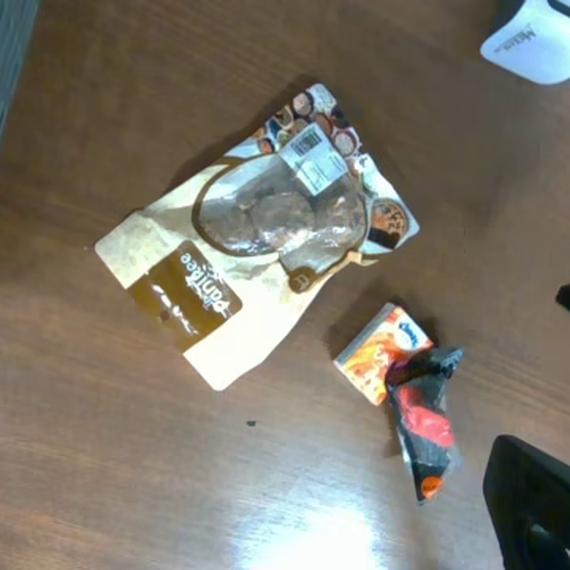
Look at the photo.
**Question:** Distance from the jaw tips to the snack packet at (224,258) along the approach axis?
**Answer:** 30.5 cm

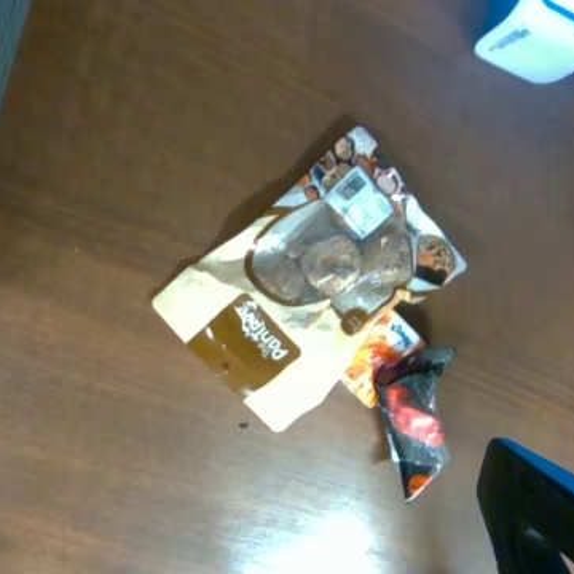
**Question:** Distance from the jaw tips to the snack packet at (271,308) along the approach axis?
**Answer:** 29.8 cm

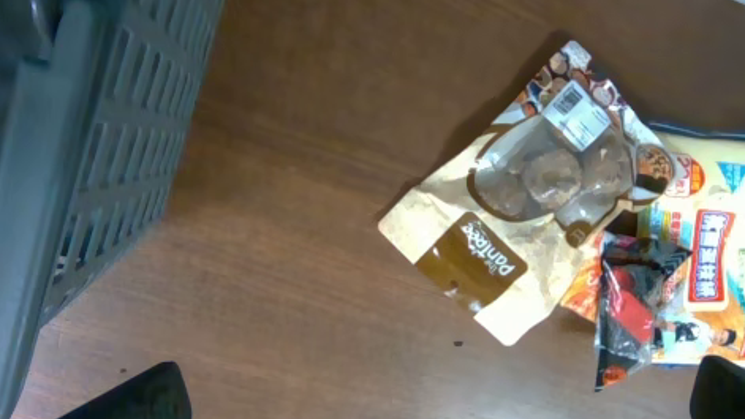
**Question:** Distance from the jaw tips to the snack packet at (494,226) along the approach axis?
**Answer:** 29.7 cm

